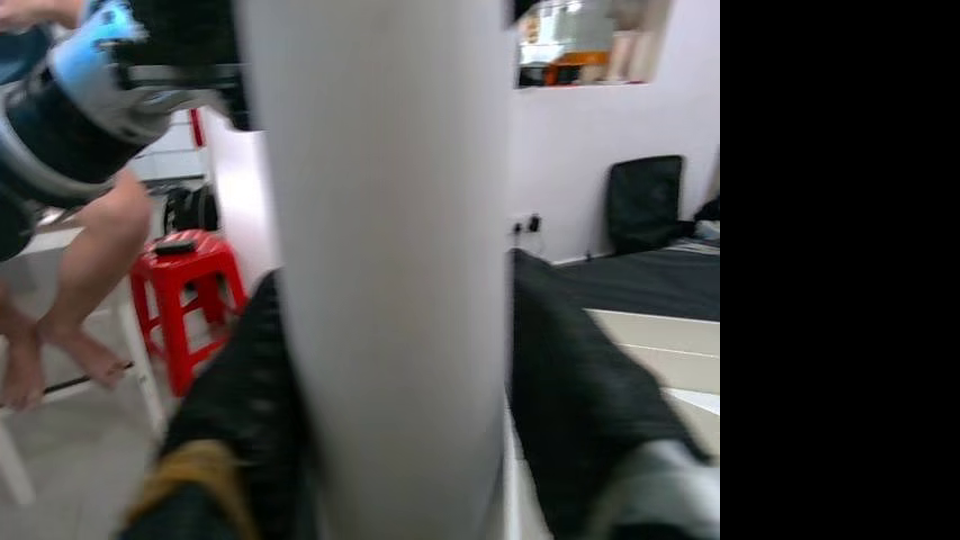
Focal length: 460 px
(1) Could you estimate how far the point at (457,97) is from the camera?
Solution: About 5.3 cm.
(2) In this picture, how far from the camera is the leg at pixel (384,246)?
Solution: About 5.3 cm.
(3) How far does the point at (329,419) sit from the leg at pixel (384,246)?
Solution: About 2.5 cm.
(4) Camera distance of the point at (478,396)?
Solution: About 6.0 cm.
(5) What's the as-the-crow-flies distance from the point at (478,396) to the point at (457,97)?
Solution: About 3.8 cm.
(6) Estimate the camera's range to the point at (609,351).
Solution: About 6.3 cm.
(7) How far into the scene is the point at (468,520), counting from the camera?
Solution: About 6.6 cm.
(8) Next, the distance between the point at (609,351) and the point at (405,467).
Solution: About 3.2 cm.
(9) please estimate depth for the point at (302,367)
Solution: About 6.2 cm.
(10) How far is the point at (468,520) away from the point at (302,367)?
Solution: About 3.3 cm.
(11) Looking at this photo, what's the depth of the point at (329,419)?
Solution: About 6.2 cm.
